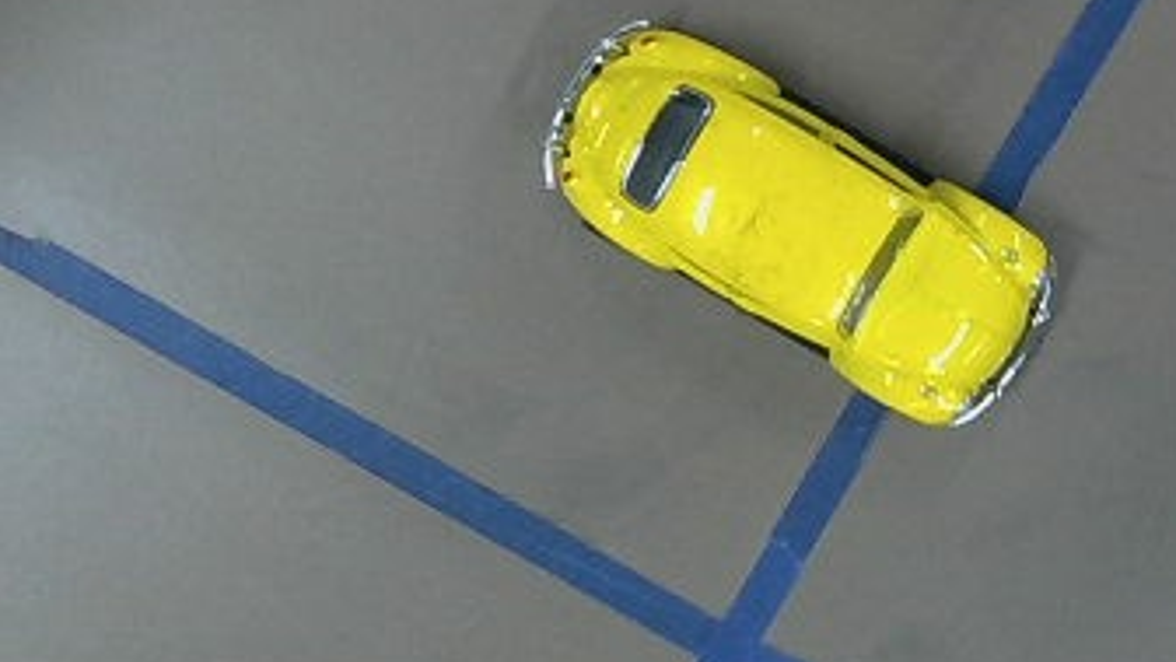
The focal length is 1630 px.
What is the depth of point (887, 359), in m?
0.34
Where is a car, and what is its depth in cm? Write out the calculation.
Location: (708, 173)
Edges: (568, 92), (1027, 355)
Span in the image = √((1027 − 568)² + (355 − 92)²) = 529 px
Physical span ≈ 11.2 cm
Distance = focal length × physical span ÷ span in the image = 1630 × 11.2 ÷ 529 = 34.5 cm
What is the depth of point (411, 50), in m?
0.35
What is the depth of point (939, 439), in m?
0.37
